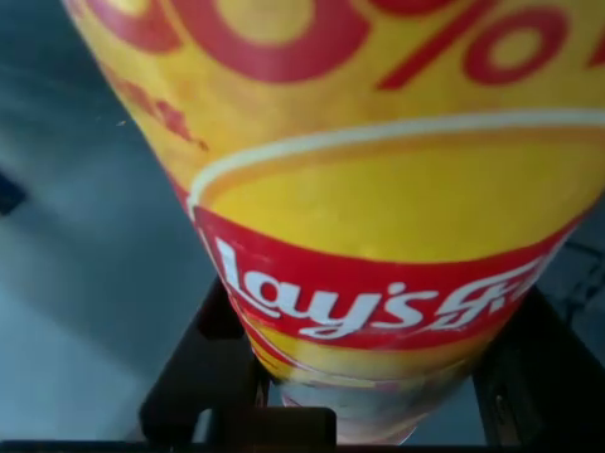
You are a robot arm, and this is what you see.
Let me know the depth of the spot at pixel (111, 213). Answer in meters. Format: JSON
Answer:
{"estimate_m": 0.403}
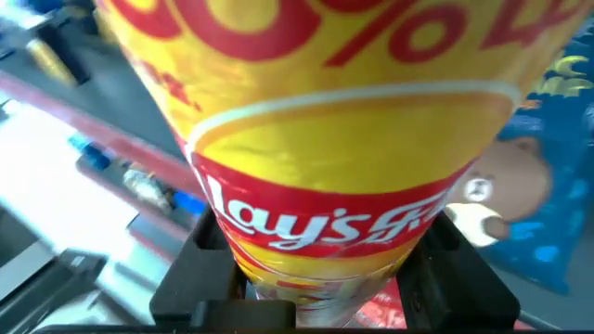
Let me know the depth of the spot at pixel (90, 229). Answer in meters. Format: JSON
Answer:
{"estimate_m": 1.468}
